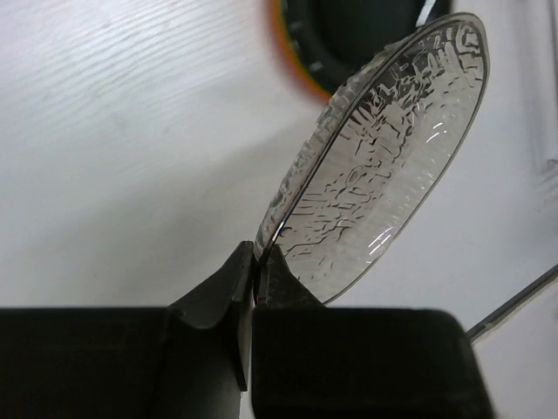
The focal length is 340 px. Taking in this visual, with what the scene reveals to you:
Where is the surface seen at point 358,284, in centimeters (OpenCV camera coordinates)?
(8.6, 7.1, 33.9)

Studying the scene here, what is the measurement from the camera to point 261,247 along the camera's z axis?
125 millimetres

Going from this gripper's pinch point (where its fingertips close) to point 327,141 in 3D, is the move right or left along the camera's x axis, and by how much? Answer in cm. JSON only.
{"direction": "right", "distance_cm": 2.3}

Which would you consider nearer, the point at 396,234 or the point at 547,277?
the point at 396,234

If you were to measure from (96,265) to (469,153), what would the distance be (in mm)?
361

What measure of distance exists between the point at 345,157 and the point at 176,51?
0.15 metres

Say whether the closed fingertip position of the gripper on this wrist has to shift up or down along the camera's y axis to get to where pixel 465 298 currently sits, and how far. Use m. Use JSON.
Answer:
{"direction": "down", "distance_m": 0.085}

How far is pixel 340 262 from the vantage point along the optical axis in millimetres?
198

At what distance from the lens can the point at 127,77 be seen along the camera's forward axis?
0.22m

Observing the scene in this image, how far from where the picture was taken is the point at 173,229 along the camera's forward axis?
0.26 metres

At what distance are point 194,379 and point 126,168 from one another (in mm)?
214

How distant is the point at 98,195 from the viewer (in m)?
0.23

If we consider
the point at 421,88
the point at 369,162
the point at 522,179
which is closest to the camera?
the point at 421,88

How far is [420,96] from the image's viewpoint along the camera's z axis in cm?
14.8

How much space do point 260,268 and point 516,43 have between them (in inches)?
15.03

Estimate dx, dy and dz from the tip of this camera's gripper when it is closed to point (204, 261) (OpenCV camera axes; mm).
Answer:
(-49, 22, 126)

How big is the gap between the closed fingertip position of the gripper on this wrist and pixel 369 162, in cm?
6.7

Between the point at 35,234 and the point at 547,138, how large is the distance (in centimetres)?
51.3

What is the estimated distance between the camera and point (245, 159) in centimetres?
26.7

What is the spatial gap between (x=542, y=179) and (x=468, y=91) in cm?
34.0

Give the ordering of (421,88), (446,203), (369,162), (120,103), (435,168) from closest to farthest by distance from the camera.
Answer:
(421,88)
(369,162)
(435,168)
(120,103)
(446,203)

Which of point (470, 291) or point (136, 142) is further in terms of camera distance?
point (470, 291)

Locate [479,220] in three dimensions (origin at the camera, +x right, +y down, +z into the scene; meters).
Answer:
(0.233, 0.009, 0.382)

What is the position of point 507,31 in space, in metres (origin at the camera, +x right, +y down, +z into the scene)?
(0.230, -0.176, 0.330)

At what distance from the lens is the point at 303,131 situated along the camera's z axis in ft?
0.91

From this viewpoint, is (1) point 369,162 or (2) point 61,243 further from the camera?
(2) point 61,243

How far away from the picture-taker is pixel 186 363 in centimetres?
4.7
